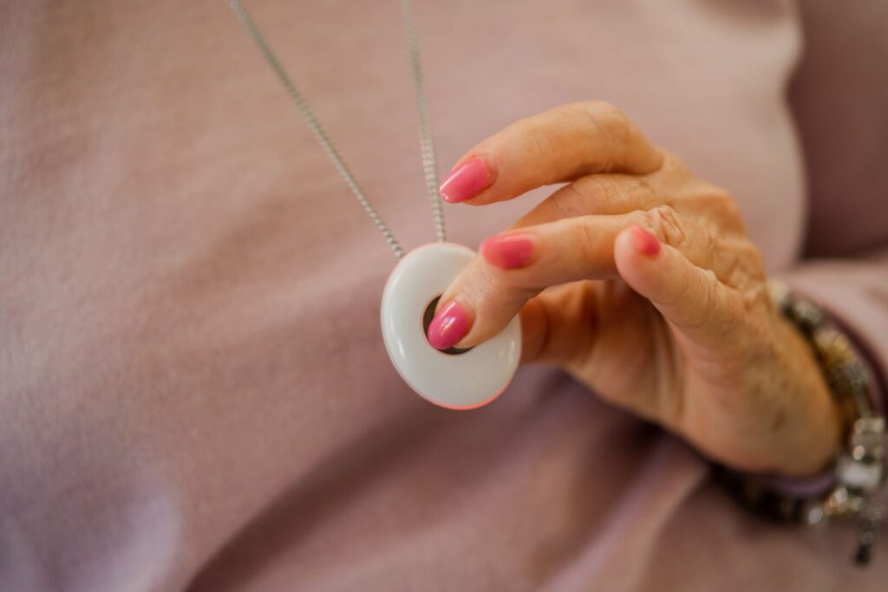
Measured across, the white pendant seen at (x=413, y=341) comes to forty millimetres.
The distance between the lens and the white pendant seen at (x=413, y=341) is two hundred four millimetres.
